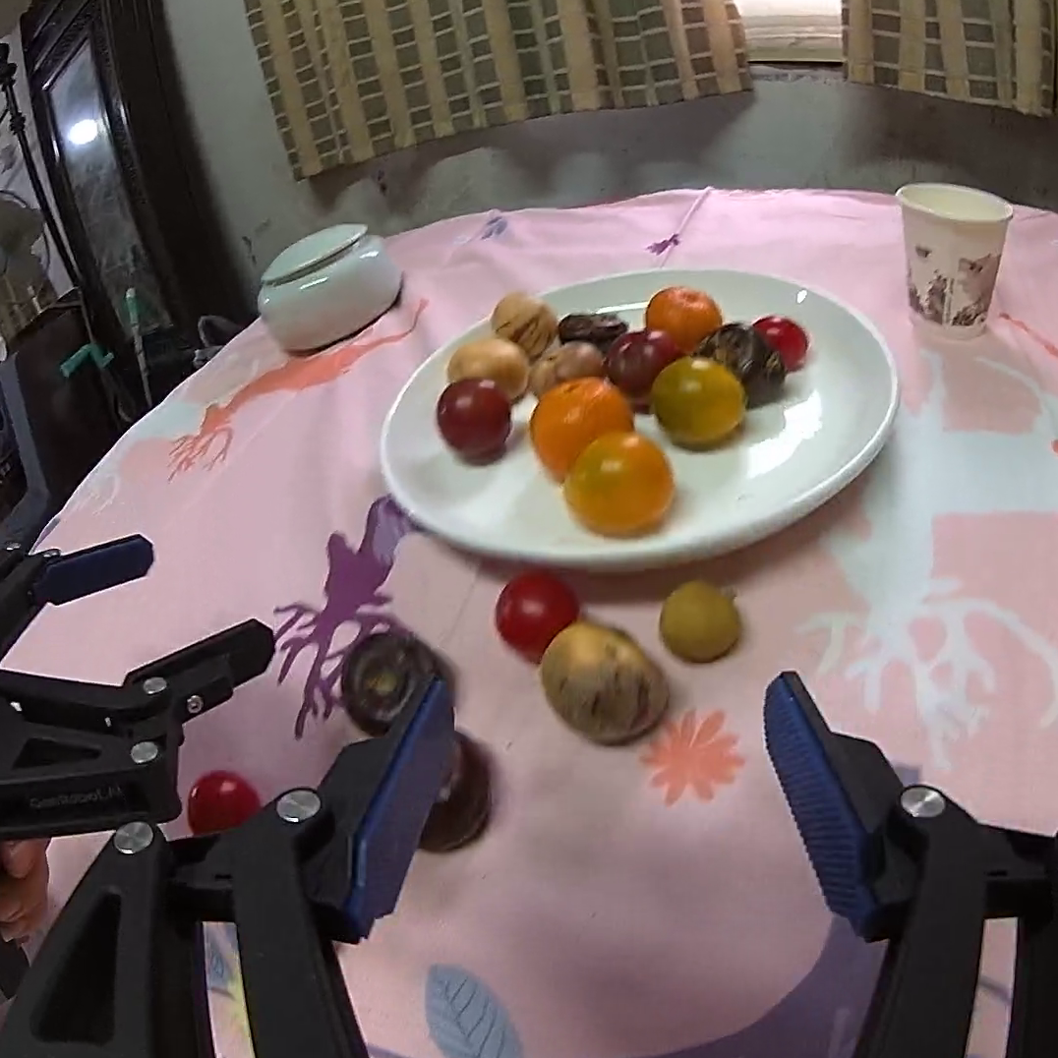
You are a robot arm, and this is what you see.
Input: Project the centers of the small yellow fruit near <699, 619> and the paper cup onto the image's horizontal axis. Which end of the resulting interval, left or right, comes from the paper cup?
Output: Right
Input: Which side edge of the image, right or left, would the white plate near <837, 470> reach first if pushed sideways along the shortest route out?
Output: Right
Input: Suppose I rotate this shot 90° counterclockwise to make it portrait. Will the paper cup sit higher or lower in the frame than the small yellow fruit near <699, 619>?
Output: Higher
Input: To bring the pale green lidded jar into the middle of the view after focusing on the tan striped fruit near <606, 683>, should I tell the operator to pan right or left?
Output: Left
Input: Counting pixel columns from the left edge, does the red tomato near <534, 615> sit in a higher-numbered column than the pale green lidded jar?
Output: Yes
